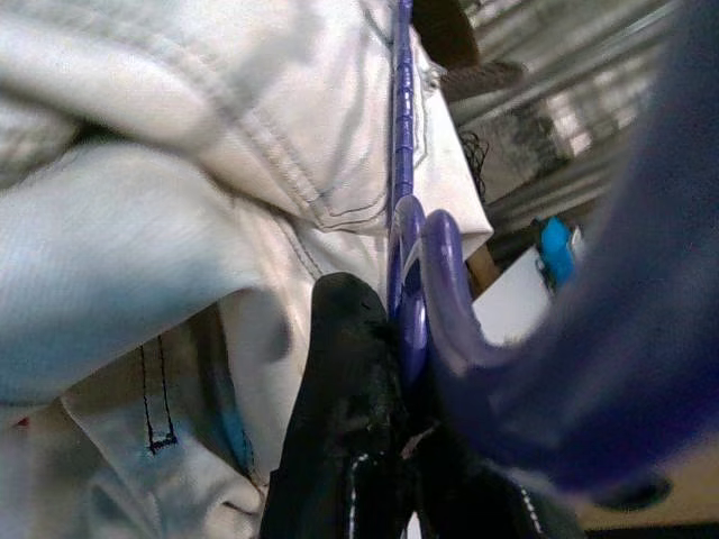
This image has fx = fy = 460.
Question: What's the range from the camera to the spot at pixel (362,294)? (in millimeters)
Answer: I'd estimate 85 mm.

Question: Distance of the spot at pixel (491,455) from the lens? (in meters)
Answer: I'd say 0.060 m.

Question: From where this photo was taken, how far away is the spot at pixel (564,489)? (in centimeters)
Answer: 5.4 cm from the camera.

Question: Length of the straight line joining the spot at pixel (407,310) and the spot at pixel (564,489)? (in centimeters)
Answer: My estimate is 3.6 cm.

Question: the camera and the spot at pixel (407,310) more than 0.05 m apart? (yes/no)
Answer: Yes.

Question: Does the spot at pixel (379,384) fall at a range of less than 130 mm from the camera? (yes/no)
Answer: Yes.

